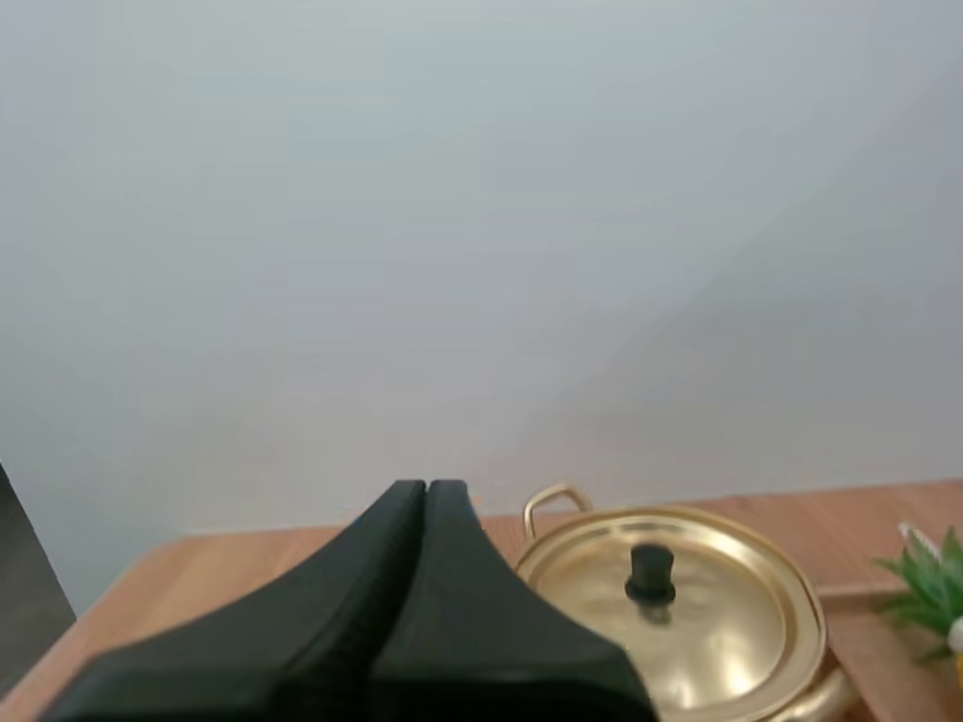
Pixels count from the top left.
Prompt: If the black knob had to be moved to sit on the centre marker, should it go right or left?
Response: left

Prompt: To move the black knob away from the middle of the image, do I slide it right or left?
Response: right

